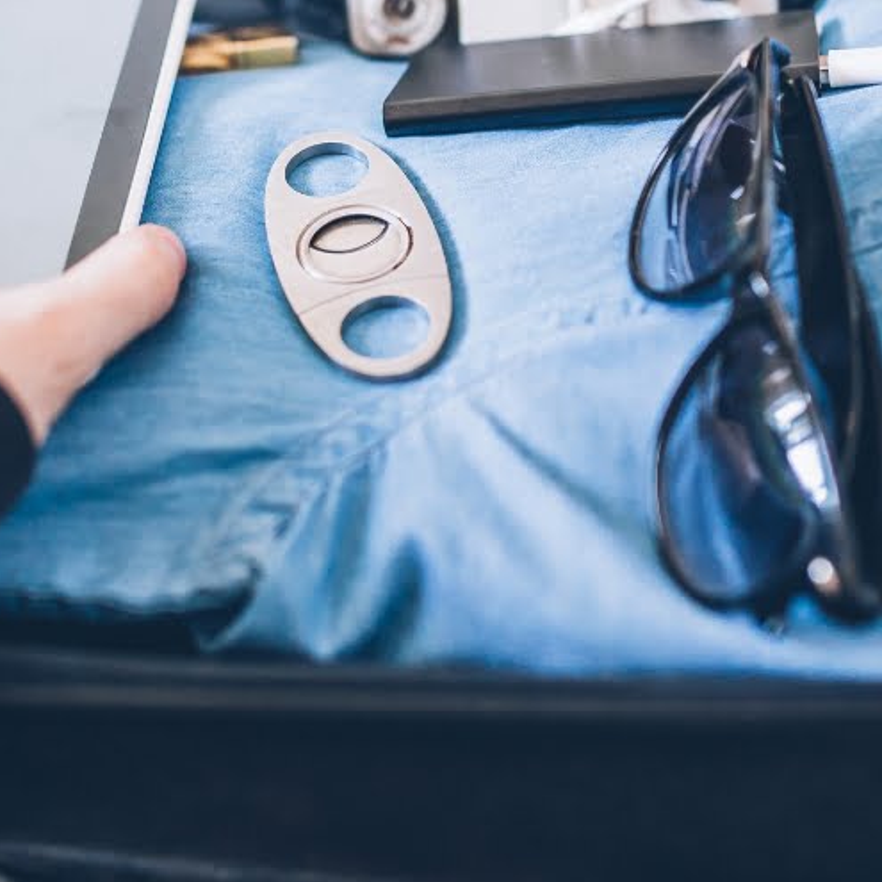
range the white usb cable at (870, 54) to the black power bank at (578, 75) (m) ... 0.07
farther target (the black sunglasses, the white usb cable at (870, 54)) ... white usb cable
